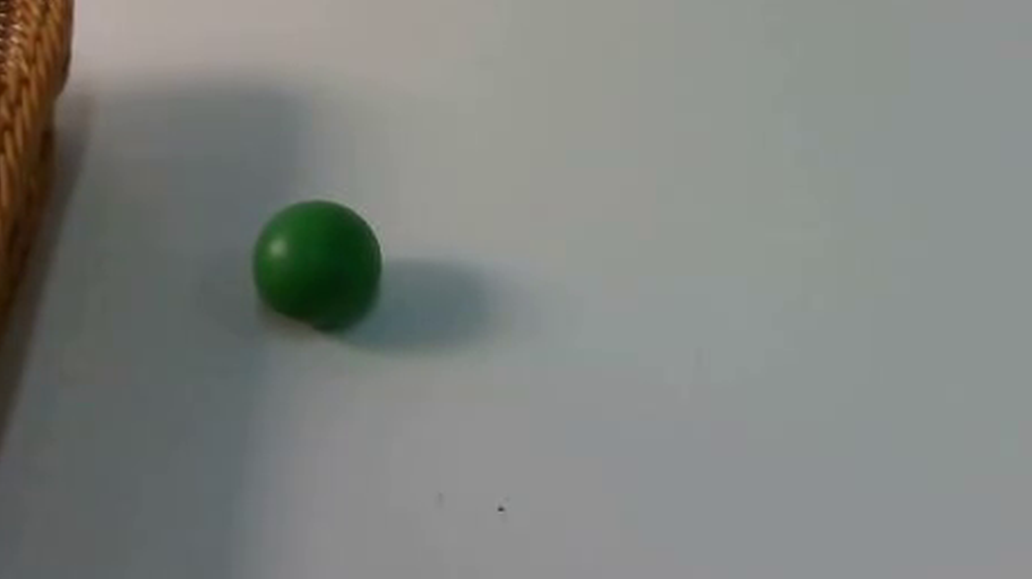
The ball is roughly 0.042 m across.
